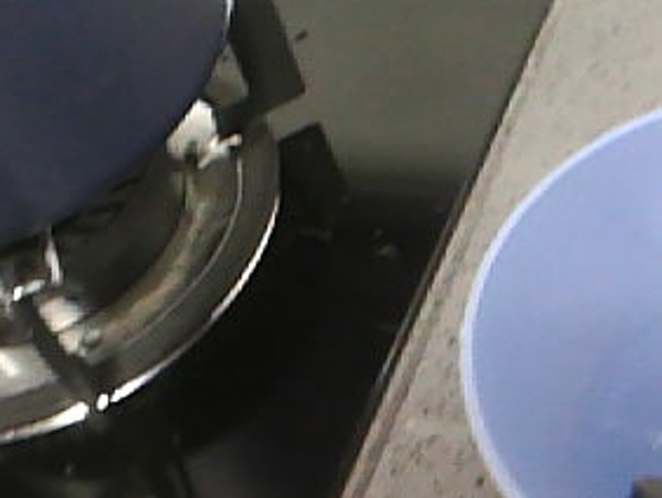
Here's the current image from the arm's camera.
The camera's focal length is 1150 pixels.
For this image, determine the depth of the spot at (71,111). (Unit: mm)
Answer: 319 millimeters.
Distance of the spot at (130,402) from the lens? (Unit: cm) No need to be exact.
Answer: 37 centimeters.
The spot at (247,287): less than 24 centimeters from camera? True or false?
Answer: False.
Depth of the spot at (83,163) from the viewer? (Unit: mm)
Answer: 329 millimeters.
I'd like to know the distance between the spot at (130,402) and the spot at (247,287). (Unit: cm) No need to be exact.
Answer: 6 centimeters.
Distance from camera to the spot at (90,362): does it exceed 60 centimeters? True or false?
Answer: False.
